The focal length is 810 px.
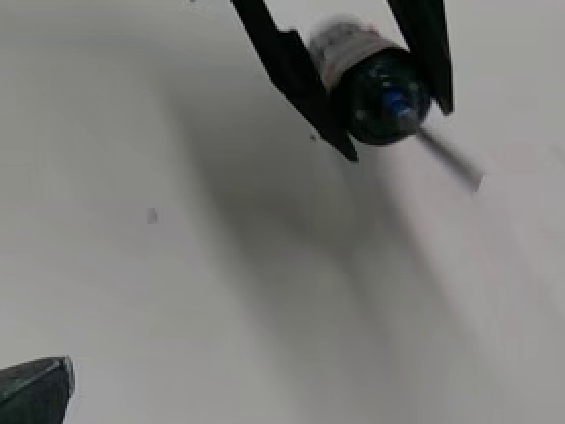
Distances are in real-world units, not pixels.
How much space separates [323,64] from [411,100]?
0.034 metres

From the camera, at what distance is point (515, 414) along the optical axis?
12.50 inches

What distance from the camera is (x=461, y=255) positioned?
0.367 metres

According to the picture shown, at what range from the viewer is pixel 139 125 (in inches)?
14.27

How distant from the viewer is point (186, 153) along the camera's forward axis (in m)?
0.361

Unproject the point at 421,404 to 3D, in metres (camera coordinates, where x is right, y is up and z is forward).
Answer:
(0.055, -0.076, 0.311)

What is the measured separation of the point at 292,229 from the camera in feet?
1.154

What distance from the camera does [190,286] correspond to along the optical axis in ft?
1.049

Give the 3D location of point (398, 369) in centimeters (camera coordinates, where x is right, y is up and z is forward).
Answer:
(4.7, -6.4, 31.8)

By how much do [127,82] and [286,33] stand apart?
120 millimetres

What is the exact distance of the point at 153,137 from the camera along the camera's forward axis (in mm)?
361

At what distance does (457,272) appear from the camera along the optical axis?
1.179 feet

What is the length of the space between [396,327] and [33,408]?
0.850ft

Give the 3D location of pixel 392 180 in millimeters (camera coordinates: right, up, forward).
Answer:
(52, 14, 386)

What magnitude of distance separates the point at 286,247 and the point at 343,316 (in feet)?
0.130

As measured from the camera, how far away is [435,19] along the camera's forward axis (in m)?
0.283

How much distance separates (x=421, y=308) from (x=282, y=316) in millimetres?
62
